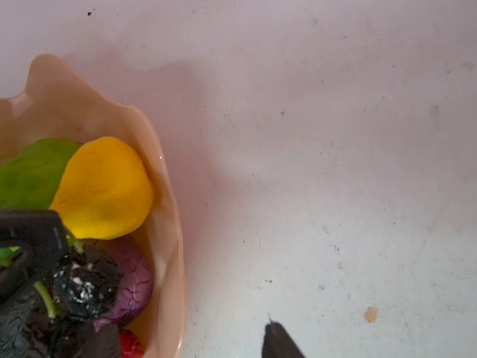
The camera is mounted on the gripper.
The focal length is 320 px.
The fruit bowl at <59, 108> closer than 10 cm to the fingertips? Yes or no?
no

